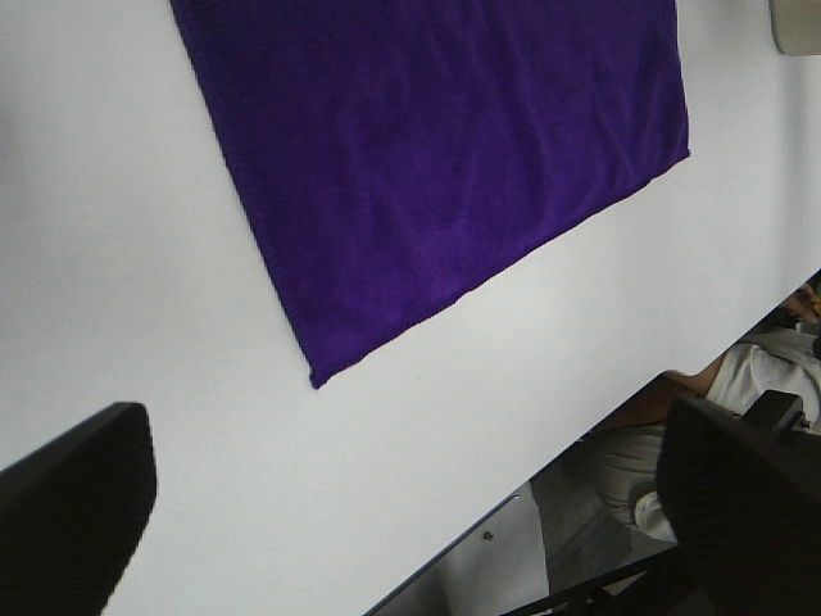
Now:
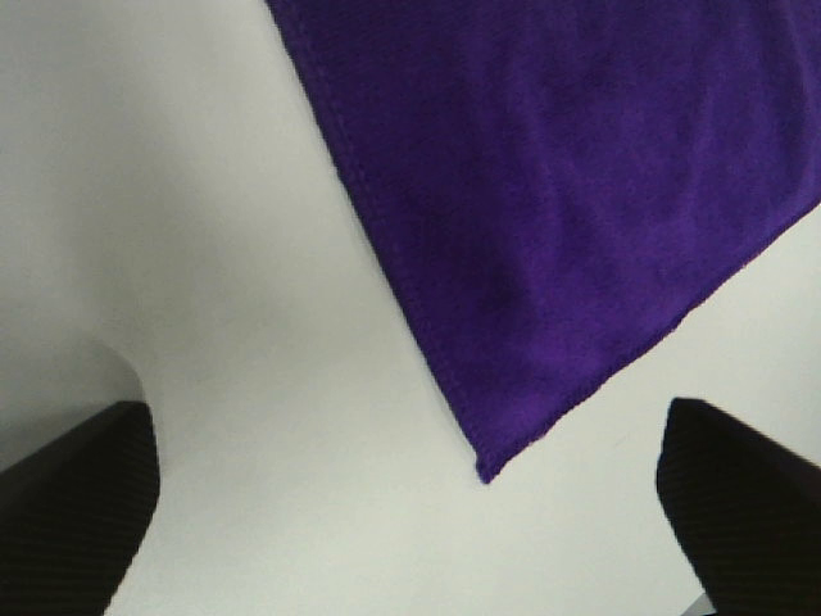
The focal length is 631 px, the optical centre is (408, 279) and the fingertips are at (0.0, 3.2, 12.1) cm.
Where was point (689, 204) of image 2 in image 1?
[463, 219]
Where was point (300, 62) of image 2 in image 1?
[206, 92]
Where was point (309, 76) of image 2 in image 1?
[211, 102]
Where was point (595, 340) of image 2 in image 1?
[396, 300]
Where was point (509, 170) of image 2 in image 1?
[338, 177]
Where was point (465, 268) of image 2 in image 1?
[305, 235]
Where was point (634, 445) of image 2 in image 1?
[428, 381]
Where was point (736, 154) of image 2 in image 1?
[496, 191]
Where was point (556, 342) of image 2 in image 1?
[368, 296]
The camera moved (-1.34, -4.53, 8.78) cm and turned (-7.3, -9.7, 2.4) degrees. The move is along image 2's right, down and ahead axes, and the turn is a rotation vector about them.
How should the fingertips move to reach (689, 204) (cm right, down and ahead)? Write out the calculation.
Match in image 1: (463, 219)
Lens distortion: small
Corrected for the turn = (463, 219) rotated by (7.3, 9.7, -2.4) degrees = (571, 128)
Disparity in x = 571 - 689 = -118 px
Pixels from centre = 571 - 408 = 163 px
Depth = (focal length × move right - pixels from centre × move ahead) / disparity = (631 × (-1.34) - 163 × 8.78) / (-118) = (-845.54 - 1431.14) / (-118) = -2276.68 / (-118) = 19.3 cm
Right of the camera = (x - centre x) × depth / focal length = (689 - 408) × 19.3 / 631 = 8.6 cm
Down from the camera = (y - centre y) × depth / focal length = (204 - 279) × 19.3 / 631 = -2.3 cm
Offset = (right, down, depth) - fingertips = (8.6, -2.3, 19.3) - (0.0, 3.2, 12.1) = (8.6, -5.5, 7.2) cm
Would the fingertips close on that exact spot? no
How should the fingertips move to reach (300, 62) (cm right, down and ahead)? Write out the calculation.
Match in image 1: (206, 92)
Lens distortion: small
Corrected for the turn = (206, 92) rotated by (7.3, 9.7, -2.4) degrees = (303, 17)
Disparity in y = 17 - 62 = -45 px
Pixels from centre = 17 - 279 = -262 px
Depth = (focal length × move down - pixels from centre × move ahead) / disparity = (631 × (-4.53) - (-262) × 8.78) / (-45) = (-2858.43 - (-2300.36)) / (-45) = -558.07 / (-45) = 12.4 cm
Right of the camera = (x - centre x) × depth / focal length = (300 - 408) × 12.4 / 631 = -2.1 cm
Down from the camera = (y - centre y) × depth / focal length = (62 - 279) × 12.4 / 631 = -4.3 cm
Offset = (right, down, depth) - fingertips = (-2.1, -4.3, 12.4) - (0.0, 3.2, 12.1) = (-2.1, -7.5, 0.3) cm
Would the fingertips close on that exact spot? no
